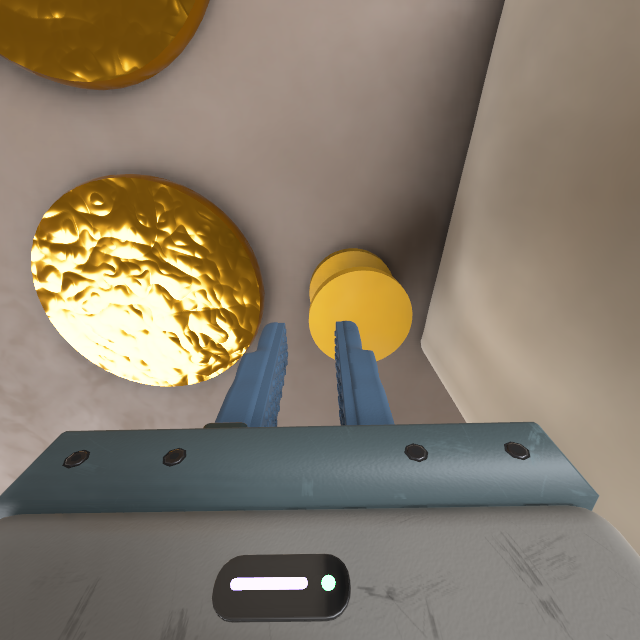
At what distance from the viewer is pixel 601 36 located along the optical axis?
121mm

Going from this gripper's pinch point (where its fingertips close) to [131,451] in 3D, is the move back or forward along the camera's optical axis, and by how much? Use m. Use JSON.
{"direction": "back", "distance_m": 0.094}

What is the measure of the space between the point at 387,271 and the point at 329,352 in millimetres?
82

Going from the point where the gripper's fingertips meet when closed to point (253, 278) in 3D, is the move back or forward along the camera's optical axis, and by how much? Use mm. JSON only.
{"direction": "forward", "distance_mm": 93}

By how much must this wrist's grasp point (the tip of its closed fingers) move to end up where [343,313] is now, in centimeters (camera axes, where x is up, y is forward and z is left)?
(1.4, 5.4, -2.0)

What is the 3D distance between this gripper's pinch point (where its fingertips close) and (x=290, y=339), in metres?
0.134

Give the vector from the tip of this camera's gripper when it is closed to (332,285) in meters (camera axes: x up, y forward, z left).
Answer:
(0.032, 0.046, -0.012)

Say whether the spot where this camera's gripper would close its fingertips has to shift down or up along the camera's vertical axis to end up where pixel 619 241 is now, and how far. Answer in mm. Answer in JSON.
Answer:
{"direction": "up", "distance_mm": 36}

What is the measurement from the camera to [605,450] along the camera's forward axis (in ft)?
0.379

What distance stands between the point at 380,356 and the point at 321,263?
0.284ft

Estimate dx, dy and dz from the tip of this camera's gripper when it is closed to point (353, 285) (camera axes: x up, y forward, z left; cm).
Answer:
(3.2, 4.6, -2.6)

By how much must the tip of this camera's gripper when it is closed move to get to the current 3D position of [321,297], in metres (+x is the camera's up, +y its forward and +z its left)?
(0.024, 0.049, -0.005)

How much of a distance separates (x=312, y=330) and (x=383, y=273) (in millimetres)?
60

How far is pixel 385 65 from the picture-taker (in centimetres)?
21.1

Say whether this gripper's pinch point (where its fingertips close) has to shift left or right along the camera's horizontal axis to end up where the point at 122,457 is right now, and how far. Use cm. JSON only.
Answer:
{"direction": "left", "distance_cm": 3.7}

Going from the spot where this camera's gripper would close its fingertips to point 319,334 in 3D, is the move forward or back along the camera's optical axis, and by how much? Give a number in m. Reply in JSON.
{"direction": "forward", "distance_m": 0.061}

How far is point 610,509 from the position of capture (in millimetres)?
112

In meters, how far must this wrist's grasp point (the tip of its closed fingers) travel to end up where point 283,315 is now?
0.126

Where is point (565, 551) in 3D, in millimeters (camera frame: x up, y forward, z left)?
(-35, 49, -37)

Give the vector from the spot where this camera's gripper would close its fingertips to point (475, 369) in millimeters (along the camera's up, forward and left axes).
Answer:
(-21, 36, -100)
